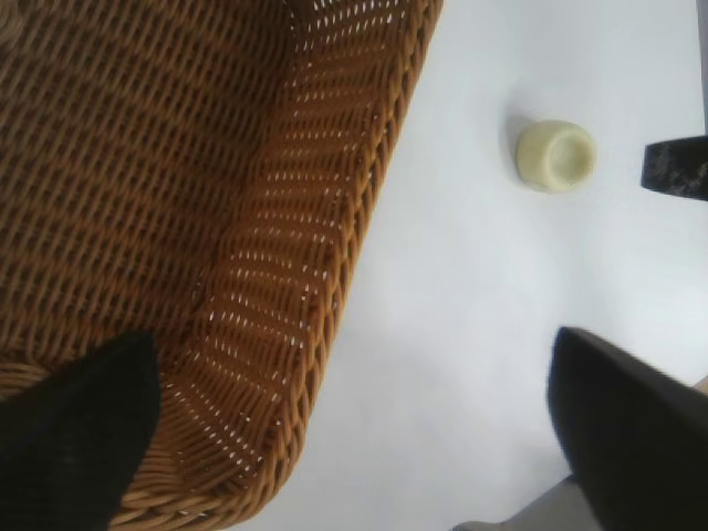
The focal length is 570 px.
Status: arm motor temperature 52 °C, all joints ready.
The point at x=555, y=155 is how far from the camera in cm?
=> 45 centimetres.
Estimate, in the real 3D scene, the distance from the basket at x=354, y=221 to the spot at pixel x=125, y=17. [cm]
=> 14 centimetres.
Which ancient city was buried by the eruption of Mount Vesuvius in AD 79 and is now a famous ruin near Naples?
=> Pompeii
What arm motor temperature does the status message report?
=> The arm motor temperature is 52 °C.
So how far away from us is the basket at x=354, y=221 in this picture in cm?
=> 25 centimetres.
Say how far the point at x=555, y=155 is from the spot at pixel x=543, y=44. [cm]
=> 9 centimetres.
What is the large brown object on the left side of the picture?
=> It is a woven wicker basket.
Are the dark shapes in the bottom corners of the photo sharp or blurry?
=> Blurry
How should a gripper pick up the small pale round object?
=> Gently, by its sides
